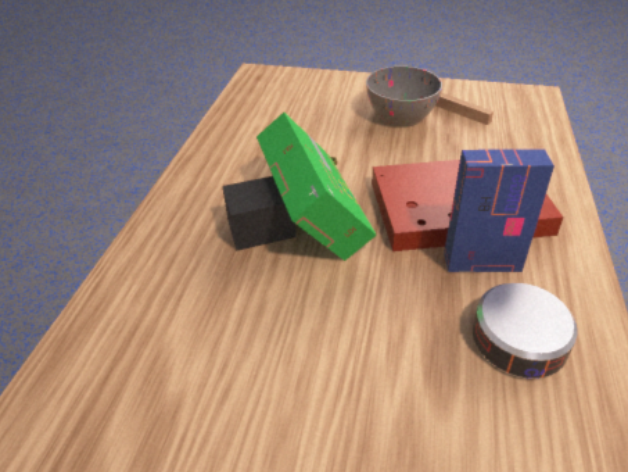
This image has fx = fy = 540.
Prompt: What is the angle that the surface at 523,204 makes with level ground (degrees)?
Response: 90

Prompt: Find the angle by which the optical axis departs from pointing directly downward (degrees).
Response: 47

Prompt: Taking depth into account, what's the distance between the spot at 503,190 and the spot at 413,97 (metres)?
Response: 0.370

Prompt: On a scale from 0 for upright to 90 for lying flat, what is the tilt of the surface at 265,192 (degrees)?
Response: 90

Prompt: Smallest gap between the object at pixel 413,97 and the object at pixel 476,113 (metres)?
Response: 0.014

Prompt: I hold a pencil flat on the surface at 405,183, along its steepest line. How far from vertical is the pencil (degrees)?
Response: 90

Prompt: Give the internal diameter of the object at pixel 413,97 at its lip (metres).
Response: 0.106

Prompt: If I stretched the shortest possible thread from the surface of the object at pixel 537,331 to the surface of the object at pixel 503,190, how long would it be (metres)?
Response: 0.043

